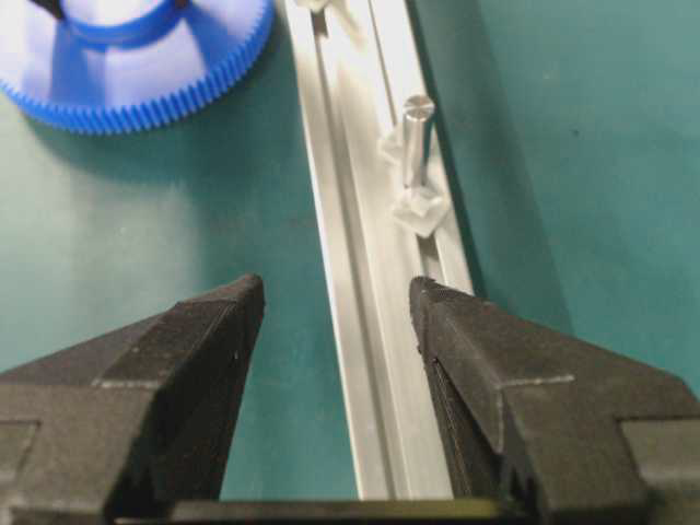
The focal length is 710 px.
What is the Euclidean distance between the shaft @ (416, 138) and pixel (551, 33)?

0.148m.

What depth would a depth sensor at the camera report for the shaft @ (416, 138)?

0.276m.

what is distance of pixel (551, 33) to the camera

0.375m.

